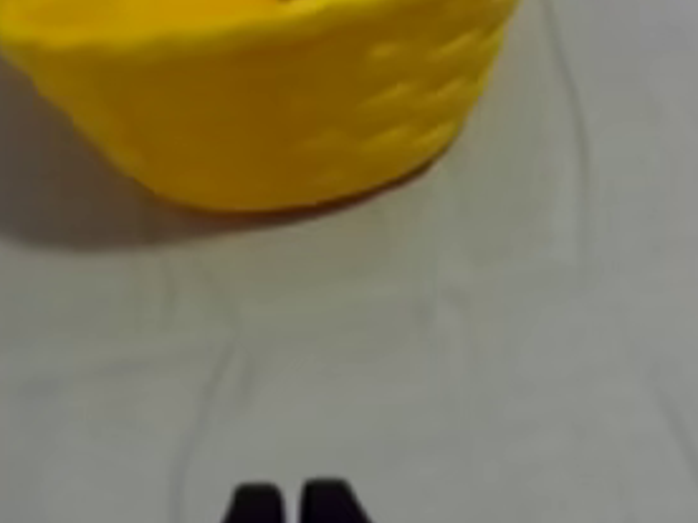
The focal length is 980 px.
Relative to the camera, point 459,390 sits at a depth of 0.32 m.
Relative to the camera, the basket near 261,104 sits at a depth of 0.29 m.
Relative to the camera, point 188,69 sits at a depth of 0.27 m.
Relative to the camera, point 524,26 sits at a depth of 0.43 m.
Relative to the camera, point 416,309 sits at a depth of 0.34 m.
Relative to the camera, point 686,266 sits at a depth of 0.35 m.
